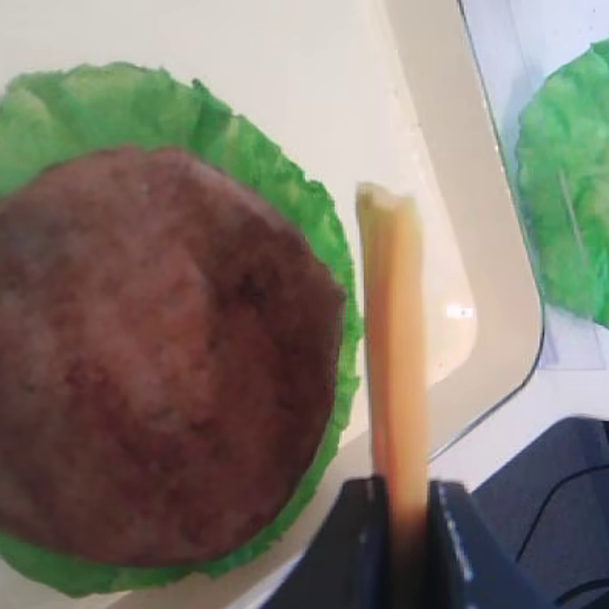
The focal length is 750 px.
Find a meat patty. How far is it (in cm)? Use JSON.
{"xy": [128, 347], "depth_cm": 15.1}
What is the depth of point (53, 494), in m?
0.14
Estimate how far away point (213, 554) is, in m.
0.17
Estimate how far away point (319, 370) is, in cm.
18.3
